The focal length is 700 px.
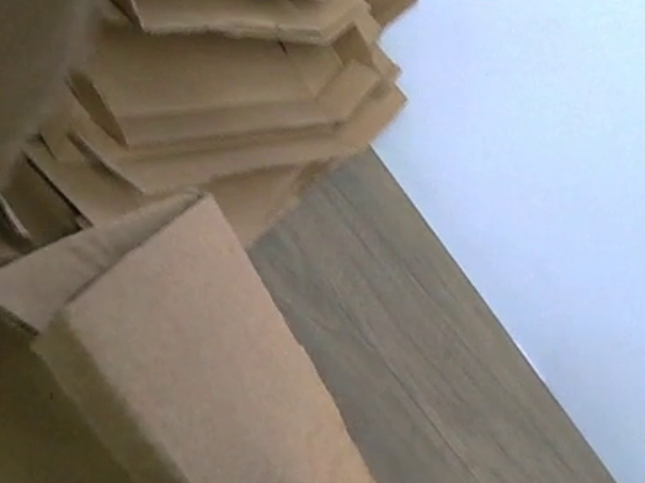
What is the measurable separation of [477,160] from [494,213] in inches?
1.94

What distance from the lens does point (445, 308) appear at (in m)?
0.555

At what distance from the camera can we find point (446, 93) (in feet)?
1.909

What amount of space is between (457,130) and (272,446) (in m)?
0.525

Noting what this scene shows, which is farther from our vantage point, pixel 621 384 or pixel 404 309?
pixel 621 384

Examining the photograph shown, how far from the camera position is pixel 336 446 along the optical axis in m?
0.114

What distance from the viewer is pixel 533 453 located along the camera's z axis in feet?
1.802

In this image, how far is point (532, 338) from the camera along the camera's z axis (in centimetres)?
64.6

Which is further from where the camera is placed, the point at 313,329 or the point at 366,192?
the point at 366,192

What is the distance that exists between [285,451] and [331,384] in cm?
31.8

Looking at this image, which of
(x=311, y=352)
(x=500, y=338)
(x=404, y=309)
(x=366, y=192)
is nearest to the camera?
(x=311, y=352)

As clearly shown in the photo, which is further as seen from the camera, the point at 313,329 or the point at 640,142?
the point at 640,142

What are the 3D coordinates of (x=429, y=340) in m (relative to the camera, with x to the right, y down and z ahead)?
(0.078, 0.073, 0.513)

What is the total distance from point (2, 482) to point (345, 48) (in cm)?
42.7

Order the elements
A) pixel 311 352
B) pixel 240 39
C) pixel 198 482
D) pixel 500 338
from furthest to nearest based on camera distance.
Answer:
pixel 500 338 > pixel 240 39 > pixel 311 352 > pixel 198 482

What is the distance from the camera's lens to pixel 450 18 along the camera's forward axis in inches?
21.93

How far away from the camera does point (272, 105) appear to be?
44.2 cm

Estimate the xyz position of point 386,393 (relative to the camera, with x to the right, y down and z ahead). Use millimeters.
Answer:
(41, 98, 444)

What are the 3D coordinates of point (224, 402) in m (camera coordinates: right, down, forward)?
(-0.013, 0.021, 0.087)

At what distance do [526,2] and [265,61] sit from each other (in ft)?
0.662

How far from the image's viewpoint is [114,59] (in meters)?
0.364

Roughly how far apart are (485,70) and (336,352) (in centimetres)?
26.8

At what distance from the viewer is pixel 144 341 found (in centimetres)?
7.7
